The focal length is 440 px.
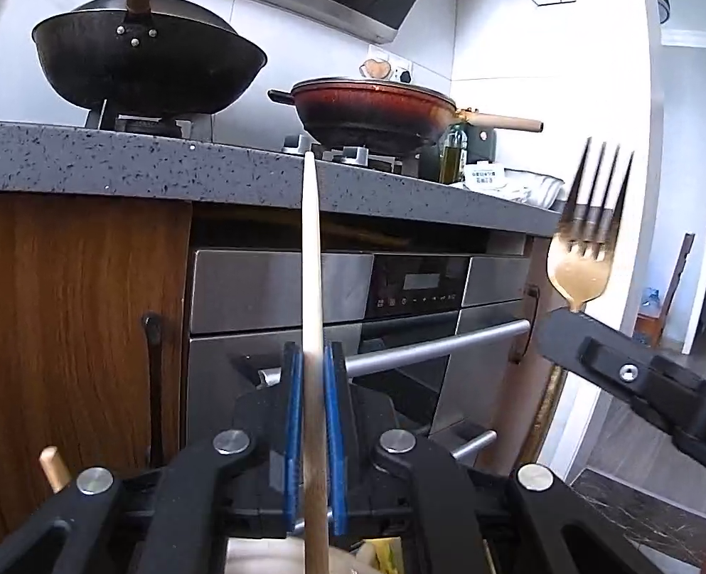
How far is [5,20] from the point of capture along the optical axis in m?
0.499

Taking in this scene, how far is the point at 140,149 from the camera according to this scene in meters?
0.257

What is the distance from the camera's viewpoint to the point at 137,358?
322 millimetres

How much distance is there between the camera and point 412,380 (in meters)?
0.584

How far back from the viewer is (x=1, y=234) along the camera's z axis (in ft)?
0.748

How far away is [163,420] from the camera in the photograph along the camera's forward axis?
34.6 cm

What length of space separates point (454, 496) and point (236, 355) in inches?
13.49

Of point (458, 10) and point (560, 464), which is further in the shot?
point (458, 10)

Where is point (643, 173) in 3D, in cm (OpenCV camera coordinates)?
(73.8, -26.4, 89.8)

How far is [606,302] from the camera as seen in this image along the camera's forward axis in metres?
1.008

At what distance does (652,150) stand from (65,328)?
1.237 metres

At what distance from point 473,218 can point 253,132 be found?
1.991 ft

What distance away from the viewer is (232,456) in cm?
7.4

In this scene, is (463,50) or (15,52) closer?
(15,52)

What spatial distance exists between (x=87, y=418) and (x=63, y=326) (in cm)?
8.5

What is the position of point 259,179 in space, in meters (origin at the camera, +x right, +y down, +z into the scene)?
(-0.071, -0.082, 0.325)

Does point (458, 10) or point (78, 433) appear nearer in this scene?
point (78, 433)
